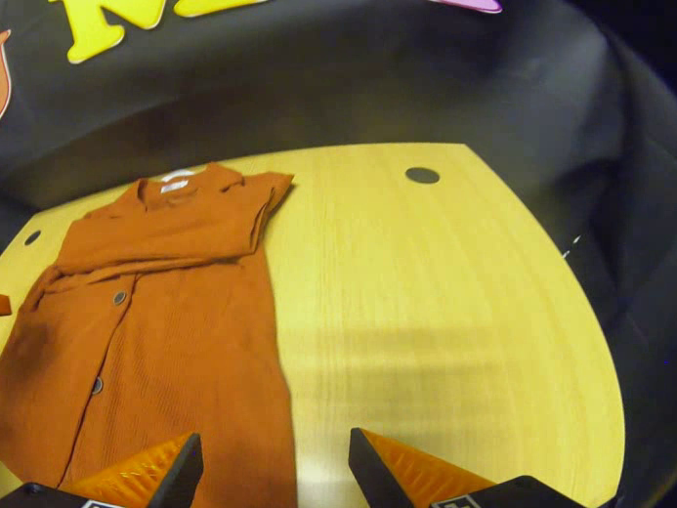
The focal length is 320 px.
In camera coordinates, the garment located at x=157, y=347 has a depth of 0.246 meters.
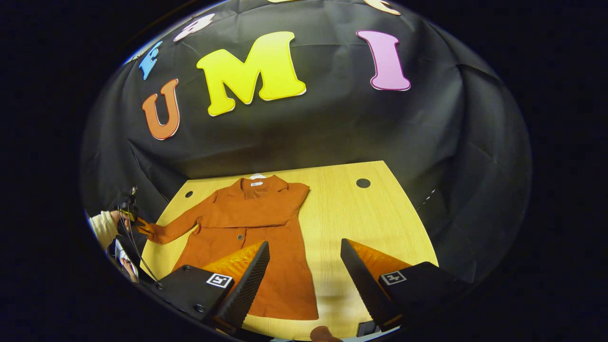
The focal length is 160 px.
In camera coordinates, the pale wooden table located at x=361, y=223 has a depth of 0.401 meters.
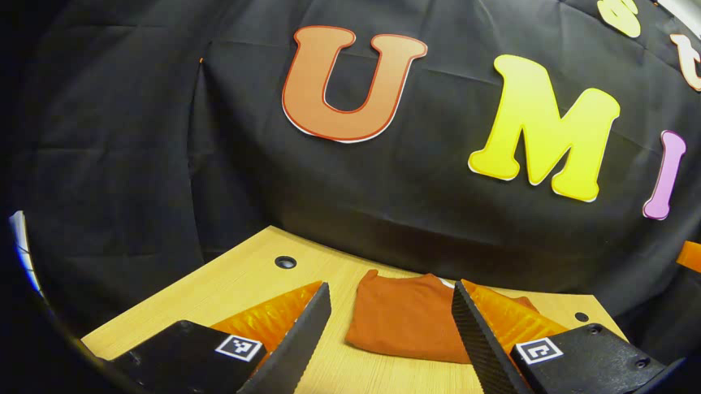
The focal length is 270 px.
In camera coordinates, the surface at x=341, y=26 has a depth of 0.486 meters.
